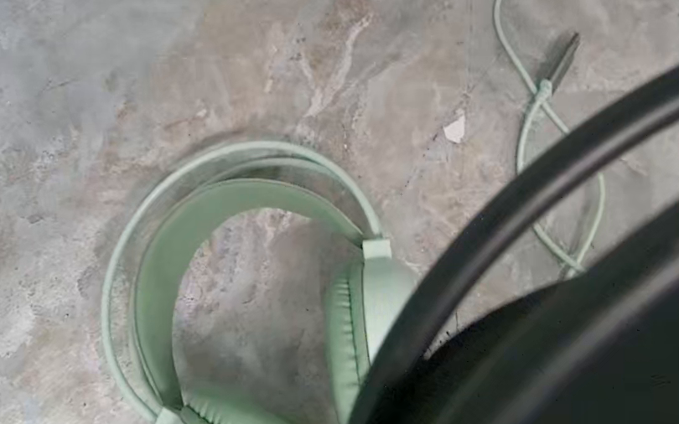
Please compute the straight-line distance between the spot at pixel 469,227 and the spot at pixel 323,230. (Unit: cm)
32.2 cm

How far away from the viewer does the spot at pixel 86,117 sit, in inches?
17.3 in

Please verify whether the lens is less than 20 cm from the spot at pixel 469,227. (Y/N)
Y

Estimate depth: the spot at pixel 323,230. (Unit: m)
0.396 m

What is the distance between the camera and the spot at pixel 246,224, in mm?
404 mm

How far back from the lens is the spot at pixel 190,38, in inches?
17.7 in

